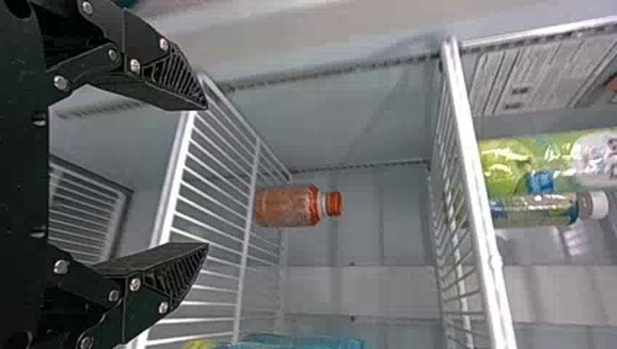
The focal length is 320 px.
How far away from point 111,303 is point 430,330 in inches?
20.68

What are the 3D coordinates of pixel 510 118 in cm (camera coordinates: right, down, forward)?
(28.6, -7.9, 45.6)

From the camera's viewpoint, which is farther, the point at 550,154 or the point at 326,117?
the point at 326,117

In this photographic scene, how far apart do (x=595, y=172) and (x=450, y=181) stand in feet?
0.535

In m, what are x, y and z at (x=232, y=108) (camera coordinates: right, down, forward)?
(-0.113, -0.090, 0.440)

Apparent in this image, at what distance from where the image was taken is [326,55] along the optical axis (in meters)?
0.358

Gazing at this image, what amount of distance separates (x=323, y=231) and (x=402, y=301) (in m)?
0.193

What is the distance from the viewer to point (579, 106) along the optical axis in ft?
1.397

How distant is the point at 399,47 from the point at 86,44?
302 millimetres

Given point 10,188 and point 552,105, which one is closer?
point 10,188

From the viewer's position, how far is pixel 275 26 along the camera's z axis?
0.324 meters

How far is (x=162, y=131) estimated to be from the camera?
0.516 m

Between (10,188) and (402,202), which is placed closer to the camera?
(10,188)

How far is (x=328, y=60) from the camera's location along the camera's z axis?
36.4 centimetres

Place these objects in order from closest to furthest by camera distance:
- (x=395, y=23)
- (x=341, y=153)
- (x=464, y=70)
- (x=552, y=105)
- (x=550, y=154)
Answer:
(x=550, y=154)
(x=395, y=23)
(x=464, y=70)
(x=552, y=105)
(x=341, y=153)

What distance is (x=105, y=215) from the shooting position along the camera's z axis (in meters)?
0.724

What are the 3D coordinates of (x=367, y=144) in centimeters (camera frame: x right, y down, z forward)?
(9.3, -4.9, 54.7)

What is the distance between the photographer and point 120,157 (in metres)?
0.615

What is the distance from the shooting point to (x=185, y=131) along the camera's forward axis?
1.122 feet

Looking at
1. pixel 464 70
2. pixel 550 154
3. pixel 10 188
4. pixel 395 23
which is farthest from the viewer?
pixel 464 70

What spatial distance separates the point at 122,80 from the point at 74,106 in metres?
0.431

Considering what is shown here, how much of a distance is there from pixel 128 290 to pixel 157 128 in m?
0.449

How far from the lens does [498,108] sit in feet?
1.433
